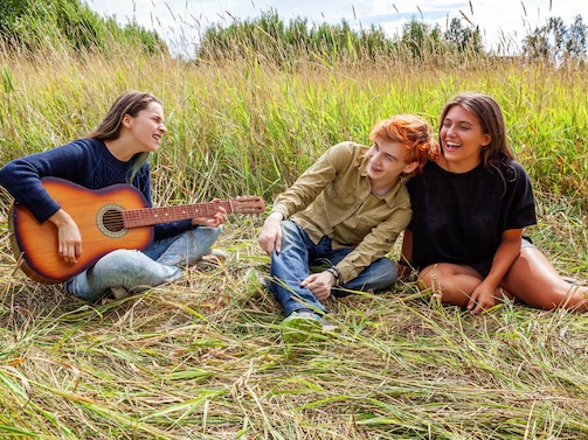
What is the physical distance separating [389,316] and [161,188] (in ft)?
6.45

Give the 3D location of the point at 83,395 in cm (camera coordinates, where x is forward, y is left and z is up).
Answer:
(182, 63, -53)

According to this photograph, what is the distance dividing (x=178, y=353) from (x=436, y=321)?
1.06 metres

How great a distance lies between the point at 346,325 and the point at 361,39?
9.51 ft

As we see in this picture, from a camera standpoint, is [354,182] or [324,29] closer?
[354,182]

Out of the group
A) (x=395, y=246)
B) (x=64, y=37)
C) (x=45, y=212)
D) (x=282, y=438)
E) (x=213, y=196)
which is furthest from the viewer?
(x=64, y=37)

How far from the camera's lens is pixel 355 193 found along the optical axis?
280cm

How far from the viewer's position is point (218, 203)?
9.69 ft

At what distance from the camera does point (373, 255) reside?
2684 mm

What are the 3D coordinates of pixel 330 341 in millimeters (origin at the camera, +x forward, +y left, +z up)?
(2242, -133, -447)

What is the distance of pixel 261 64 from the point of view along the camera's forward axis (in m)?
4.30

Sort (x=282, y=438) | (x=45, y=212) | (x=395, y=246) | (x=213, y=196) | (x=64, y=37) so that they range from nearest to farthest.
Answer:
(x=282, y=438) → (x=45, y=212) → (x=395, y=246) → (x=213, y=196) → (x=64, y=37)

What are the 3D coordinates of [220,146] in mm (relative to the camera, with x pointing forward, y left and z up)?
(4000, 485, 485)

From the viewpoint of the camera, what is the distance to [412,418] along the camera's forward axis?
179cm

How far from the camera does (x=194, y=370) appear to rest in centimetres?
207

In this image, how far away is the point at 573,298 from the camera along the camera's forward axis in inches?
103

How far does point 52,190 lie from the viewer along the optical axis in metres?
2.51

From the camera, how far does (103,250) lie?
2631mm

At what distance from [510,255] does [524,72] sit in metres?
2.17

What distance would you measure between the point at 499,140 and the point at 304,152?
155 cm

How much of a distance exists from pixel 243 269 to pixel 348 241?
0.56 meters

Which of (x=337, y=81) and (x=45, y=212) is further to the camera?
(x=337, y=81)

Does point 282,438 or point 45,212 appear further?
point 45,212
